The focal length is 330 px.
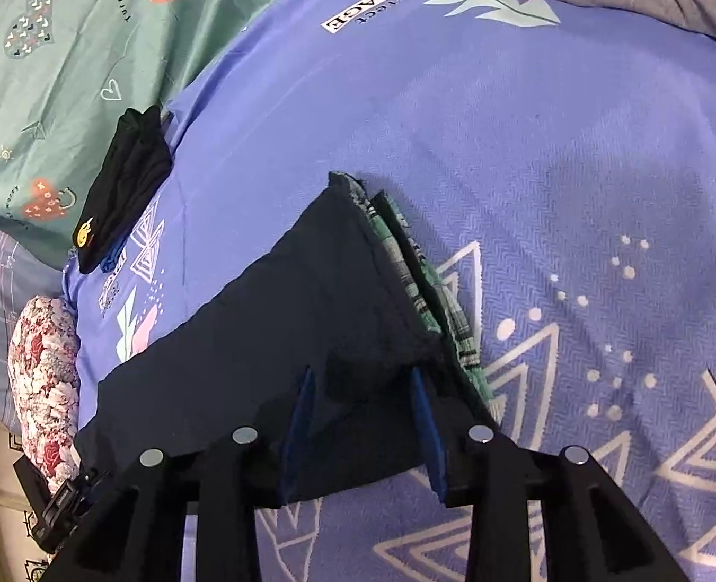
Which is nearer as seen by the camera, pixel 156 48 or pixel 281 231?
pixel 281 231

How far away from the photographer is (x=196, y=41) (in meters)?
0.400

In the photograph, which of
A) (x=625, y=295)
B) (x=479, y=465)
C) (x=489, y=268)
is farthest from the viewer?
(x=489, y=268)

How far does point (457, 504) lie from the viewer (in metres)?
0.064

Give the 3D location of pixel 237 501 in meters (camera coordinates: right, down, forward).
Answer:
(-0.026, 0.044, 0.055)

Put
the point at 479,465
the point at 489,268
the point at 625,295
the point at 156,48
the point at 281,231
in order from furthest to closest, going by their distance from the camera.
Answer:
the point at 156,48 → the point at 281,231 → the point at 489,268 → the point at 625,295 → the point at 479,465

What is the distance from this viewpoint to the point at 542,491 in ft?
0.199

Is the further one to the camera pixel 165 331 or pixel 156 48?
pixel 156 48

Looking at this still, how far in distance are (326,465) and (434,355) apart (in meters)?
0.075

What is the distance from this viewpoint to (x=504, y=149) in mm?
147

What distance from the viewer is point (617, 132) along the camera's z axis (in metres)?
0.111

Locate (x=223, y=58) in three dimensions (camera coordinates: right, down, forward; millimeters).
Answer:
(-204, -347, 367)

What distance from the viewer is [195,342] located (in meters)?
0.235

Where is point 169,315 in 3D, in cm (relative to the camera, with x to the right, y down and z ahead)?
(-20.0, 2.6, 30.5)

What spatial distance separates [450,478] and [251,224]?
0.241 metres

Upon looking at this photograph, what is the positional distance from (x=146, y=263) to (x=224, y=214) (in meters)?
0.200

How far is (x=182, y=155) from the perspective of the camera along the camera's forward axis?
39.2 cm

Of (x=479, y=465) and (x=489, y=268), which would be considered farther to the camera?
(x=489, y=268)

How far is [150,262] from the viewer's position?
0.381 m

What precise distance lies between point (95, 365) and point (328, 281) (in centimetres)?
59.1

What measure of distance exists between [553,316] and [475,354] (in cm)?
3.5

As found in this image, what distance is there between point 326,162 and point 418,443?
193 millimetres

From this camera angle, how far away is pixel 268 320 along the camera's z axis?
193mm
